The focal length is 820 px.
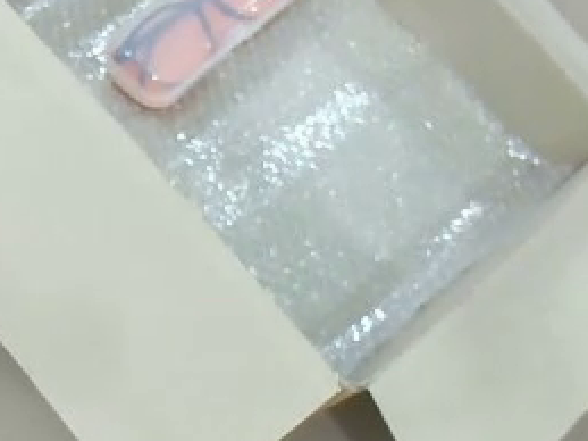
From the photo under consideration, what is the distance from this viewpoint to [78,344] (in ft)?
1.39

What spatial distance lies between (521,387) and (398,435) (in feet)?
0.29

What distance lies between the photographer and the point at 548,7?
0.59 meters

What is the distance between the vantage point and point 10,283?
0.43 metres

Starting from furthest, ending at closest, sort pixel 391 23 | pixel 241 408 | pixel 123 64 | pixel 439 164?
1. pixel 391 23
2. pixel 439 164
3. pixel 123 64
4. pixel 241 408

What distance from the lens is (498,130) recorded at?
59.0 cm

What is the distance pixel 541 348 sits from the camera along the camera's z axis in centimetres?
45.9

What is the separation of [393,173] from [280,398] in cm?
20.8

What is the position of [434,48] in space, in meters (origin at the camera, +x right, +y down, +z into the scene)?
(0.106, -0.127, 0.597)

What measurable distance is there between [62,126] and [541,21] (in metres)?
0.33

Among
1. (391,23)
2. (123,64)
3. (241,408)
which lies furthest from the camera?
(391,23)

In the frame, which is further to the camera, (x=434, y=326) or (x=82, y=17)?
(x=82, y=17)

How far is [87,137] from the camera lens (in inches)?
16.91

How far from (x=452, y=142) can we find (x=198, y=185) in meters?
0.18

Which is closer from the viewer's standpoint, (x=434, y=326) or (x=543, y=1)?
(x=434, y=326)

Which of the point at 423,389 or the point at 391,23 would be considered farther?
the point at 391,23

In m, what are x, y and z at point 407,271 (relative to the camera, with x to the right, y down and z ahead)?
(0.075, 0.032, 0.535)

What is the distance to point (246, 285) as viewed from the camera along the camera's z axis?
1.362 ft

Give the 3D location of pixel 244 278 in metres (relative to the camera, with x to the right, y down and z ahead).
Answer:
(-0.025, 0.029, 0.415)

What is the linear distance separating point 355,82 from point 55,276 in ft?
0.87

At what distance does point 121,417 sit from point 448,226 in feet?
0.85

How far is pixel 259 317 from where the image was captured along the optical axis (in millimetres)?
413

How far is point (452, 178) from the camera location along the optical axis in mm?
568
